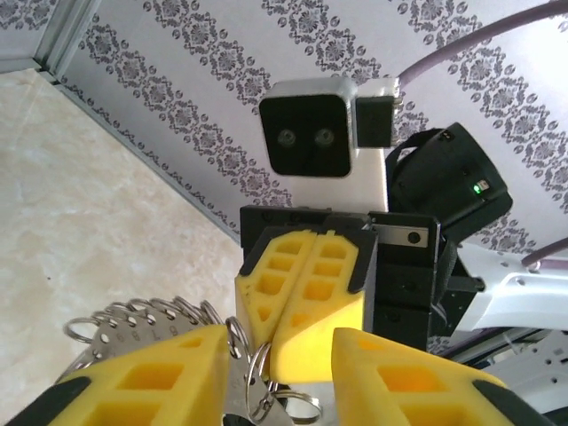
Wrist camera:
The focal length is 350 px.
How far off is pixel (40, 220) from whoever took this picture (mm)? 401
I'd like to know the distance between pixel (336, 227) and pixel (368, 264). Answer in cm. 2.8
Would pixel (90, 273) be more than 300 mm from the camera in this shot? yes
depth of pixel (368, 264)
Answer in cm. 13.7
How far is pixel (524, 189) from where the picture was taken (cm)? 60.6
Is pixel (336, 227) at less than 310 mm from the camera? yes
